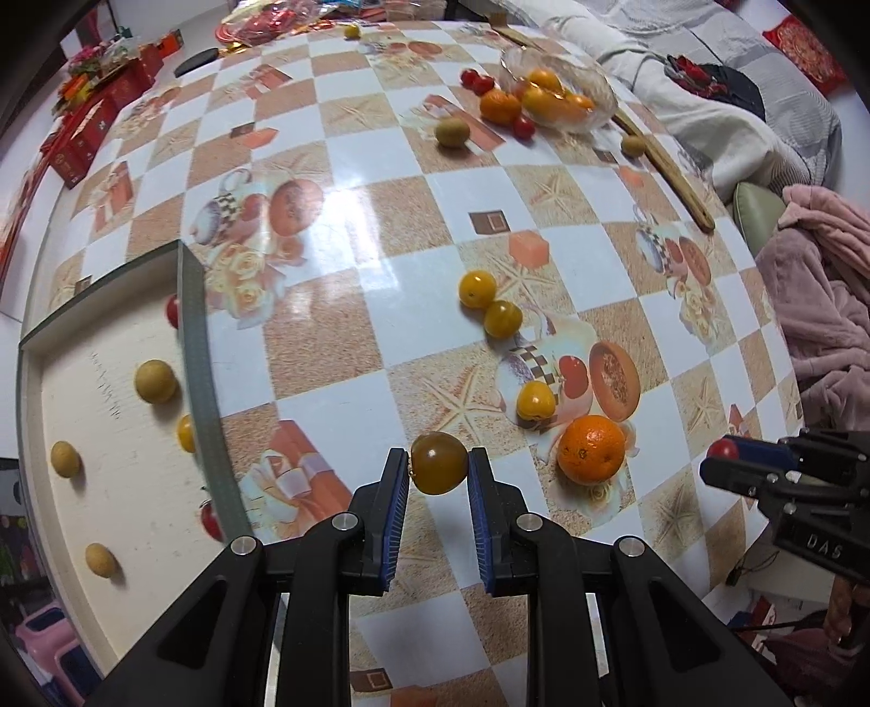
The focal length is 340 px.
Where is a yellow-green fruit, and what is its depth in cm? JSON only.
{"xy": [439, 457], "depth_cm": 11.2}
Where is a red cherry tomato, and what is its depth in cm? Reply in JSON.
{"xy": [720, 450], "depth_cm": 13.7}
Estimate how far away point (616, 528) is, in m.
0.18
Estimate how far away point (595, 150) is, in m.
0.25
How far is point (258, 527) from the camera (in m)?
0.15
